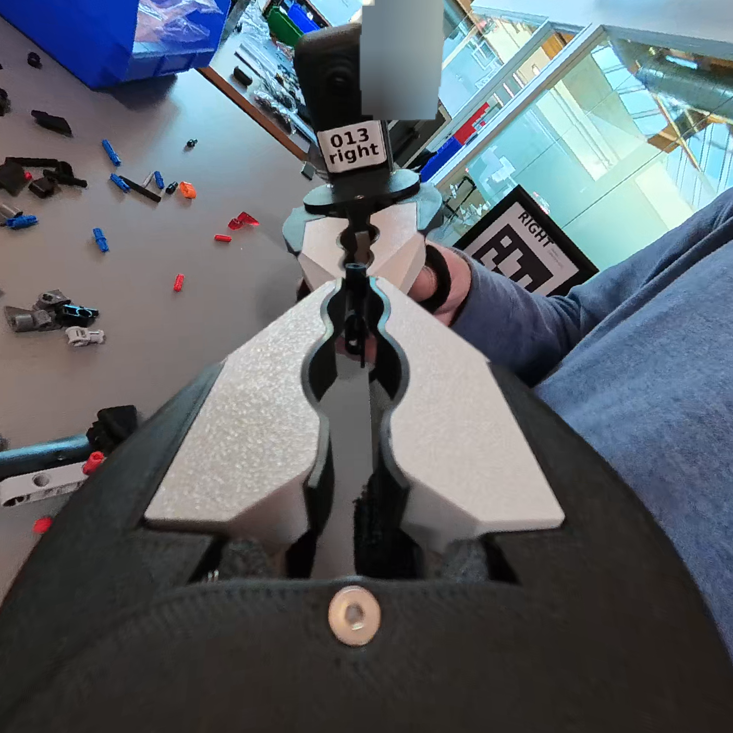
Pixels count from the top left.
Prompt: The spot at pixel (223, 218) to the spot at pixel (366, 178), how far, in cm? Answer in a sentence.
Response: The real-world distance between the spot at pixel (223, 218) and the spot at pixel (366, 178) is approximately 17.2 cm.

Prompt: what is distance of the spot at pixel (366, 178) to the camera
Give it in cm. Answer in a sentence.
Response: From the viewpoint of this photo, the spot at pixel (366, 178) is 26.2 cm away.

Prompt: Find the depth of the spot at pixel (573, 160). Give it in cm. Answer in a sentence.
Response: Measured from the camera, the spot at pixel (573, 160) is 297.3 cm away.

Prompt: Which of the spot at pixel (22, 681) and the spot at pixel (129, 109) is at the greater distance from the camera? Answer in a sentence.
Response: Of the spot at pixel (22, 681) and the spot at pixel (129, 109), the one with the larger depth is the spot at pixel (129, 109).

